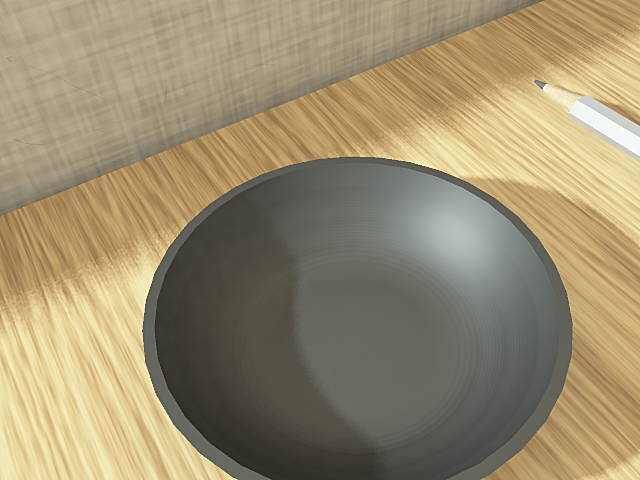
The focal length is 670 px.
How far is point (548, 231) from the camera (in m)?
0.216
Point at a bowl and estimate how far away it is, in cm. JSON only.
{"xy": [357, 326], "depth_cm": 19.0}
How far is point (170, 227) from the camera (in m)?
0.223
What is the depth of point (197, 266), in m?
0.188
